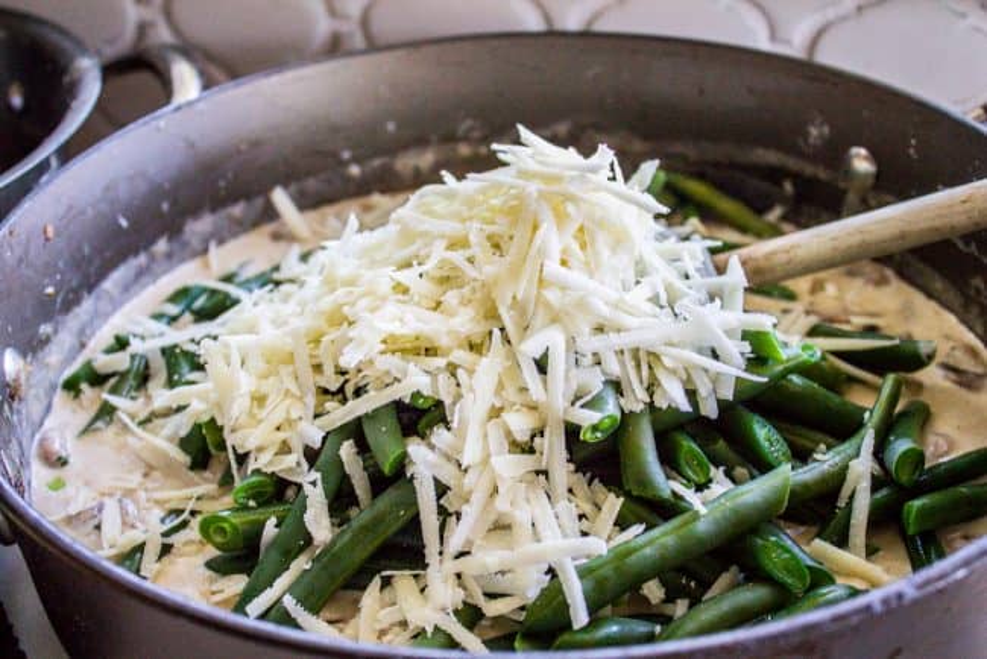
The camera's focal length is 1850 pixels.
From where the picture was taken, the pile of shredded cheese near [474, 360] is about 48 cm away.
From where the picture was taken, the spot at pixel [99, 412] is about 57 cm away.
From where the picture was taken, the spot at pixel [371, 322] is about 49 cm away.
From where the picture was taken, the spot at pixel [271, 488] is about 50 cm away.
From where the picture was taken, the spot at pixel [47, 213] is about 57 cm away.
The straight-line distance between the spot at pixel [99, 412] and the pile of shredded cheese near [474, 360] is 14 cm.
